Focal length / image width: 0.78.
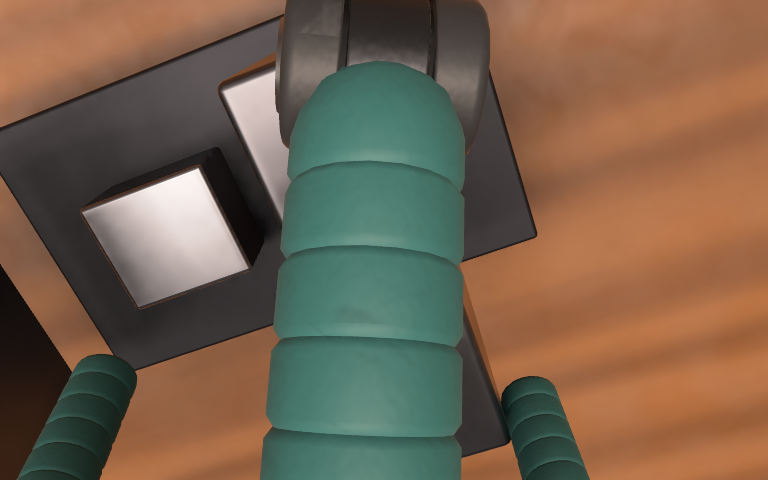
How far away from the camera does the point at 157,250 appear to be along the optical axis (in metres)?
0.23

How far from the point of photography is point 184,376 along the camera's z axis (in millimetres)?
319

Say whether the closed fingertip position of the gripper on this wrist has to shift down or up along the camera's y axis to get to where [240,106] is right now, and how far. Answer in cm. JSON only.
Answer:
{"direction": "up", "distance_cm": 3.5}

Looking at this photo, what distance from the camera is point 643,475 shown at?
0.35 metres

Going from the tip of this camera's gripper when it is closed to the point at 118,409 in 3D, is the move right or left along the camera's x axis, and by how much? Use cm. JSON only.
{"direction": "left", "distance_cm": 4.7}

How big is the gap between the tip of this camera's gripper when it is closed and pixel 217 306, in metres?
0.15

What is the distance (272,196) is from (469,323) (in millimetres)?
50

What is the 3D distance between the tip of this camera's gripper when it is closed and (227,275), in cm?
11.2

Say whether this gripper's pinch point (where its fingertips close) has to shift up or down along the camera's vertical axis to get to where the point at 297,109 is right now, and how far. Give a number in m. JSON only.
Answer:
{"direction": "up", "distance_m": 0.020}

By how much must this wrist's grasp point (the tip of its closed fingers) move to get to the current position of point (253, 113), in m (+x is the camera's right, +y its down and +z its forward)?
(-0.014, -0.034, -0.017)

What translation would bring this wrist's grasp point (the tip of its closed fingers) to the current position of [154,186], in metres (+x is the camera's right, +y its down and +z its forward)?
(-0.072, -0.029, 0.087)

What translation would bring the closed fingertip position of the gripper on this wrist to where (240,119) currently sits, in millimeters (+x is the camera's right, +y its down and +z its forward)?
(-16, -33, -17)

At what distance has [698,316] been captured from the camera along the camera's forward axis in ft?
1.01

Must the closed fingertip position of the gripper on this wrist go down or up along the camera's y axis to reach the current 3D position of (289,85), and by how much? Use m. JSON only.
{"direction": "up", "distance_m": 0.022}

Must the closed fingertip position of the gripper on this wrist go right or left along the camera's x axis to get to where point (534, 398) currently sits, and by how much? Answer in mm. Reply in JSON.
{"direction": "right", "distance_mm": 46}

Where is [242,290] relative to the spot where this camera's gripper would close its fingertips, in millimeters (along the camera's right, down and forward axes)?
(-52, 12, 136)

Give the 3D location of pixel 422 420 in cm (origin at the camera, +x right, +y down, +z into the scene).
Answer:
(0.2, 1.1, 3.8)

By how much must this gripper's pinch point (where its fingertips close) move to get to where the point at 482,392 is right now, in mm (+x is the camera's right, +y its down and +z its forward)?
(33, 25, 7)

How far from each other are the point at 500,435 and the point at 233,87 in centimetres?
9.7
